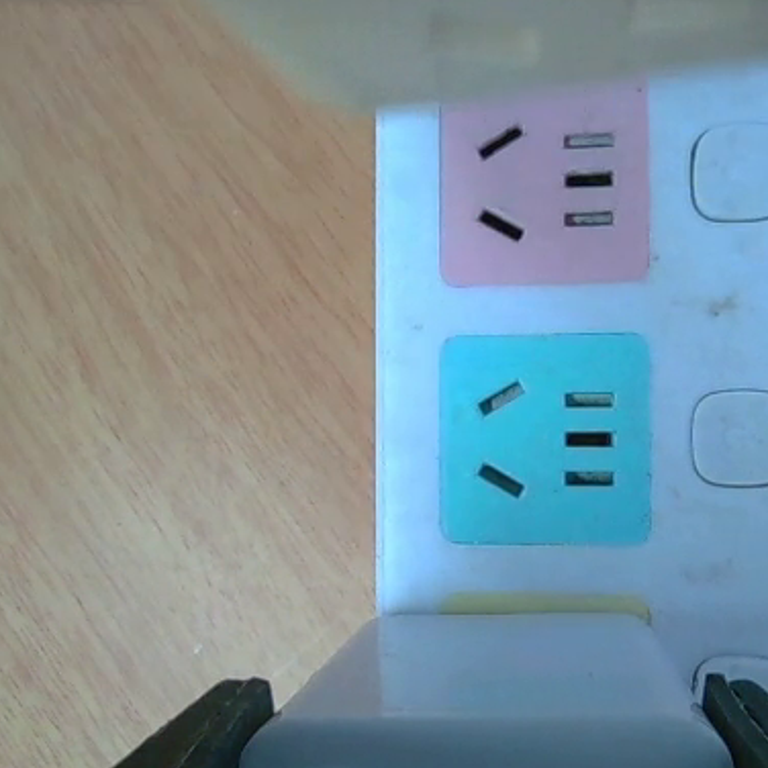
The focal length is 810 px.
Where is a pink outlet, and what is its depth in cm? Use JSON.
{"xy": [542, 172], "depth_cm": 12.8}
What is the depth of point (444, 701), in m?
0.08
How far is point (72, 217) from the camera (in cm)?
17.5
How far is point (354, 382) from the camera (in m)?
0.17
